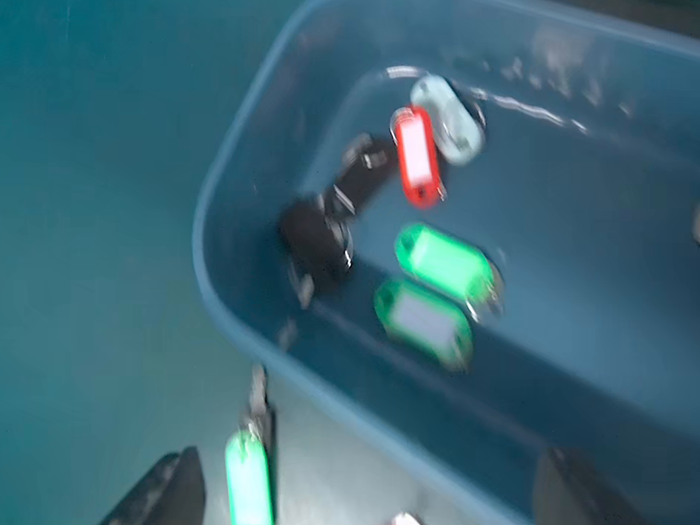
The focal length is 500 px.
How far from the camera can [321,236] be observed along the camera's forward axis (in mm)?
260

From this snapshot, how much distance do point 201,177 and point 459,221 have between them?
0.514ft

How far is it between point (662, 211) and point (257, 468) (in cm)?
21.9

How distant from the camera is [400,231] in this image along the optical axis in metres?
0.257

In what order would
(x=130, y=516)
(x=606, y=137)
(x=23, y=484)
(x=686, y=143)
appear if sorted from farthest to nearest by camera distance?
1. (x=23, y=484)
2. (x=606, y=137)
3. (x=686, y=143)
4. (x=130, y=516)

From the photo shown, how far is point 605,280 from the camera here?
0.739 feet

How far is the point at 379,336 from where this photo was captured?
0.252 m

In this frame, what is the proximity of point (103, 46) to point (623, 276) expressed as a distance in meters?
0.354

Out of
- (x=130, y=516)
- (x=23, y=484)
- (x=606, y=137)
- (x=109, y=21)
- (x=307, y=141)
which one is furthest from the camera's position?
(x=109, y=21)

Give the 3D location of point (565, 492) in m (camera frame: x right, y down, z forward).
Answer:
(0.037, 0.036, 0.090)

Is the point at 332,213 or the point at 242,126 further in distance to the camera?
the point at 332,213

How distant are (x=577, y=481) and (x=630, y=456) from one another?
0.152m

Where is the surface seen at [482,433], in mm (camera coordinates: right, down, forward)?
(59, 70, 230)

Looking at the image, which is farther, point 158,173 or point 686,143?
point 158,173

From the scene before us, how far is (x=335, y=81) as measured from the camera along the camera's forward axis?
256 millimetres

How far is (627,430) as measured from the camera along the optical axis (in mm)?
215

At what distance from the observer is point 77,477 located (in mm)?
293

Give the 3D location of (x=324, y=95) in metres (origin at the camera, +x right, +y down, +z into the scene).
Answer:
(-0.013, -0.083, 0.257)

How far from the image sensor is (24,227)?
0.337m

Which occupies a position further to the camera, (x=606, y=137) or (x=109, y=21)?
(x=109, y=21)

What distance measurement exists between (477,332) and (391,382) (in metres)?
0.046

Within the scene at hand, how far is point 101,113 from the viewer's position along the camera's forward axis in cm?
33.4

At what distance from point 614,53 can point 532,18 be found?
34mm
